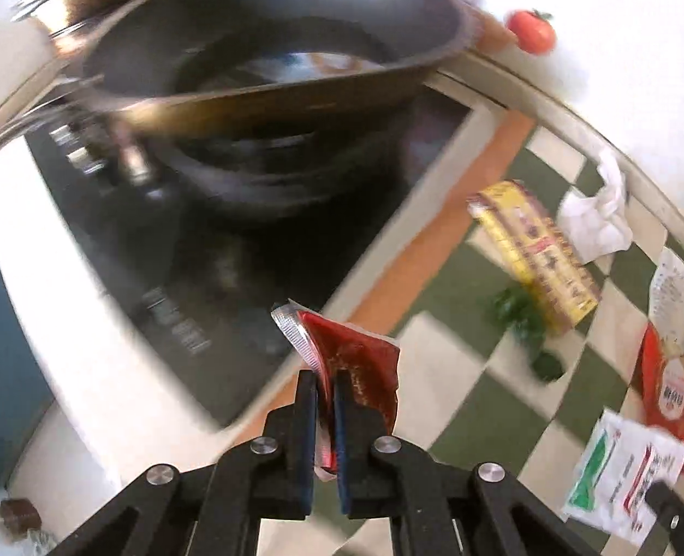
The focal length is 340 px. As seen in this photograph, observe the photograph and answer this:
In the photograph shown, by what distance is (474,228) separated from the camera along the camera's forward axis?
0.940 feet

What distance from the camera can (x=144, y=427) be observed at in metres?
0.218

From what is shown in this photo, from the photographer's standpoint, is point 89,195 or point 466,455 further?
point 89,195

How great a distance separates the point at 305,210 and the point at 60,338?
279mm

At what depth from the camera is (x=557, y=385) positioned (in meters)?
0.227

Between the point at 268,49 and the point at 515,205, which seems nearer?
the point at 515,205

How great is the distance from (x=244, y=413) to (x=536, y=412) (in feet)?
0.756

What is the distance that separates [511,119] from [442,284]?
263mm

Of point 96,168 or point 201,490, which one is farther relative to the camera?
point 96,168

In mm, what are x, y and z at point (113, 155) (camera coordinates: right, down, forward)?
(-280, -158, 327)

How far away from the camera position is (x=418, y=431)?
0.218 m

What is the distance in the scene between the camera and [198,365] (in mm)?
241

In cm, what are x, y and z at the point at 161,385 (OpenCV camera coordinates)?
(-14.5, 8.7, 23.3)

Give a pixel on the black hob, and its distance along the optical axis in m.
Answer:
(210, 259), 0.278 m

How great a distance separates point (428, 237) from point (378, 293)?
0.226 ft

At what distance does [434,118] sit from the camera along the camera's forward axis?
350 mm

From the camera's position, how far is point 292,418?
3.47 inches

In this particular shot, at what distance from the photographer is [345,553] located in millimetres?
186
